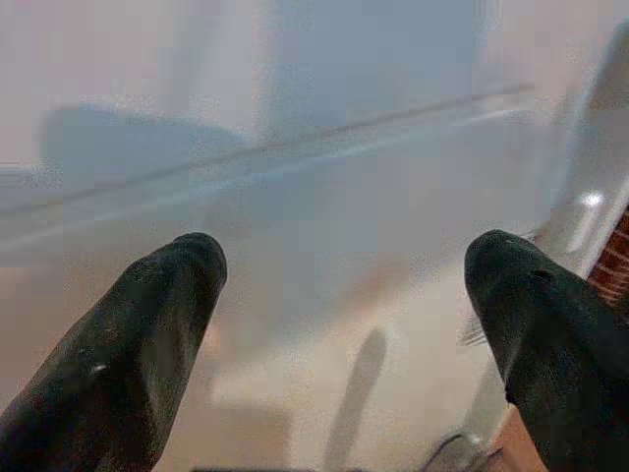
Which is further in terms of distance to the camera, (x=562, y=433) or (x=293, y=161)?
(x=293, y=161)

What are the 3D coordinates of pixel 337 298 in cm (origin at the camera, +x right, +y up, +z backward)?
(0.9, -2.5, -16.0)

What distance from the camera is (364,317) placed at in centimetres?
17.8

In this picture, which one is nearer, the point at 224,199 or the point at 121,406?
the point at 121,406

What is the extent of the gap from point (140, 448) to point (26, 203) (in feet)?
0.192

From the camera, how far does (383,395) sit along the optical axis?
229 mm

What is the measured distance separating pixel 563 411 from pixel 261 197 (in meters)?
0.085

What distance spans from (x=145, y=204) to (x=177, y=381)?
0.152 ft

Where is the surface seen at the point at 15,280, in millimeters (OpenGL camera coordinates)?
(-69, -11, -94)

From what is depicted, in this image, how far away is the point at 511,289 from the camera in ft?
0.266

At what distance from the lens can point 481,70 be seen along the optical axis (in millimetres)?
133

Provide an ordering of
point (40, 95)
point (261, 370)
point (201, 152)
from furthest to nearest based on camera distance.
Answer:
point (261, 370) → point (201, 152) → point (40, 95)

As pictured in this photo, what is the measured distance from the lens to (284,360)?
0.542 ft

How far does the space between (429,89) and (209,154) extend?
71 millimetres

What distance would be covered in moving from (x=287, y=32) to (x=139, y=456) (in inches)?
3.65

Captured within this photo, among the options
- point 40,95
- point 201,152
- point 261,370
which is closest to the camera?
point 40,95

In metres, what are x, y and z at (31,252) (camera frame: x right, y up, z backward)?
(-0.065, -0.004, -0.093)

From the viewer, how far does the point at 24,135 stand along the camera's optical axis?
0.083 meters

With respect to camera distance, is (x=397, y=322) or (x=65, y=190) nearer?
(x=65, y=190)

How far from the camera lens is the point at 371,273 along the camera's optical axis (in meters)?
0.162

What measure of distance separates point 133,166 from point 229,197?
2.6cm

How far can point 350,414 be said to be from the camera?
0.223m

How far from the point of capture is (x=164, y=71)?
90 millimetres
